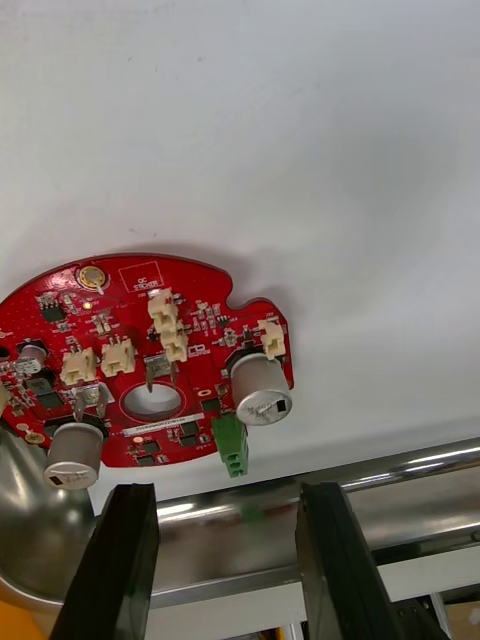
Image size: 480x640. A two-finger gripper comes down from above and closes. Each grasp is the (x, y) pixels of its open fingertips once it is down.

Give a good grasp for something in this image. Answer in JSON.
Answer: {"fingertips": [[18, 453], [128, 421]]}

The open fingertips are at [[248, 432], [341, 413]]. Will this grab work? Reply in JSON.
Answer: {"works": false, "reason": "misses"}

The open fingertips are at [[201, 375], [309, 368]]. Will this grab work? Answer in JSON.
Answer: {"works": true}

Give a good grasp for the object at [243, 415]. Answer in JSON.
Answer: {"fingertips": [[154, 379], [351, 366]]}

